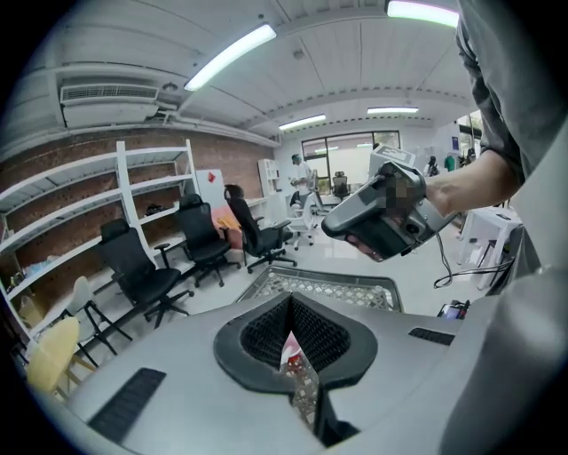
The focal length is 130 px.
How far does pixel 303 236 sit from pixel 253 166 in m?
2.51

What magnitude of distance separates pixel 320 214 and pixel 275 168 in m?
2.17

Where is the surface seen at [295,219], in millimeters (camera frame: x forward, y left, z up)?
(1881, -94, 105)

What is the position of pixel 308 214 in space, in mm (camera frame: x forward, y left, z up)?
(1941, -292, 173)

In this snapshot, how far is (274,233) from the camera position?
1598 millimetres

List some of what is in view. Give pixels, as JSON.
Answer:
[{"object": "white straw", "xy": [290, 349]}]

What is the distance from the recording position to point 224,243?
5.153ft

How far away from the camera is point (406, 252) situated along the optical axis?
0.15m

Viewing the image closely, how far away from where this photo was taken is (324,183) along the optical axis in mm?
4416

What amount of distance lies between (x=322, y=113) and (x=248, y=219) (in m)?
3.40

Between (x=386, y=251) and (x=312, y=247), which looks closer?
(x=386, y=251)

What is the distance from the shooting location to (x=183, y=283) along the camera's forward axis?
1.43 metres

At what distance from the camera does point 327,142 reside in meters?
3.84

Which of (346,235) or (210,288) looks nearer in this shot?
(346,235)

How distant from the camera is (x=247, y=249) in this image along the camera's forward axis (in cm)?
139.6

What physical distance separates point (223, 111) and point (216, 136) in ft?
1.81

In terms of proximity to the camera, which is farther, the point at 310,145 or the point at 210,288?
the point at 310,145

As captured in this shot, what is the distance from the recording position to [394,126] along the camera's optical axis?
9.181ft
